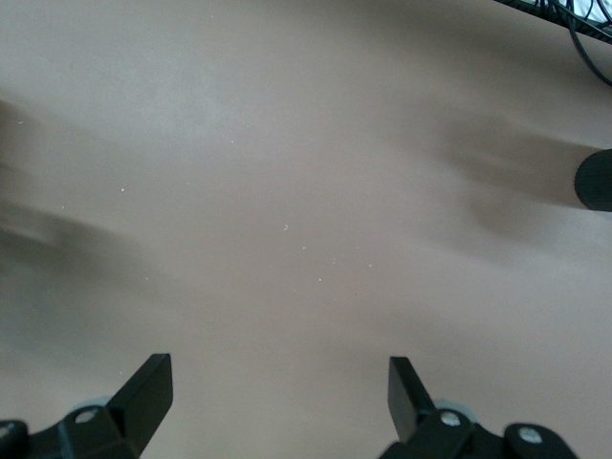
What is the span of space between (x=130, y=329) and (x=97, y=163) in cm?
27.6

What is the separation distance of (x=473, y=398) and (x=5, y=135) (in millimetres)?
872

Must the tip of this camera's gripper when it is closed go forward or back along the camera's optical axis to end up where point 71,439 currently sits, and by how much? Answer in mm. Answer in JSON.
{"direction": "back", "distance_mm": 67}

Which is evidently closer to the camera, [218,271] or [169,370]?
[169,370]

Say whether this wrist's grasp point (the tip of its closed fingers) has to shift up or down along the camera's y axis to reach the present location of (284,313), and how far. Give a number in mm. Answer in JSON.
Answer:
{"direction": "down", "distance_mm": 74}

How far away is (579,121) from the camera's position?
567mm

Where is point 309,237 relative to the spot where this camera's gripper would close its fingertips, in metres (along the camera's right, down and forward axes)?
(0.012, -0.049, 0.427)

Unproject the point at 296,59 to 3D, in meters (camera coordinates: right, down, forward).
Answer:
(-0.018, -0.262, 0.564)

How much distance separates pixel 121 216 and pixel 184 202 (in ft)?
0.342

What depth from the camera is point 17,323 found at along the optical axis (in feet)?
2.009

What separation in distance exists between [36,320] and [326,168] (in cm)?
54.2

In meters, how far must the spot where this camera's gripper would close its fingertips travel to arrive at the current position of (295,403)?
0.510

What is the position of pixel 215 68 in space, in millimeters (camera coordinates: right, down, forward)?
(-143, -250, 567)

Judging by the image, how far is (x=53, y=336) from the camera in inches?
24.16

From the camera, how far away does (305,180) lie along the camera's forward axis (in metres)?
0.582

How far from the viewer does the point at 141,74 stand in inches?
22.40

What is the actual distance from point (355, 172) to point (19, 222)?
0.548 m

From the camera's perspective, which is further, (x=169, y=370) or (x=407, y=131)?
(x=407, y=131)

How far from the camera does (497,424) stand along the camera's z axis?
0.618 metres

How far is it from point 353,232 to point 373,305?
0.123 m

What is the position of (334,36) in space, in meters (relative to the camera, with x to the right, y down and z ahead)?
(0.039, -0.295, 0.560)

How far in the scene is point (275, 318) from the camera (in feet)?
1.986

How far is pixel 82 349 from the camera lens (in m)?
0.615

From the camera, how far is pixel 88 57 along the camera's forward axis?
56.8 centimetres

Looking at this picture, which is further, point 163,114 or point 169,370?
point 163,114
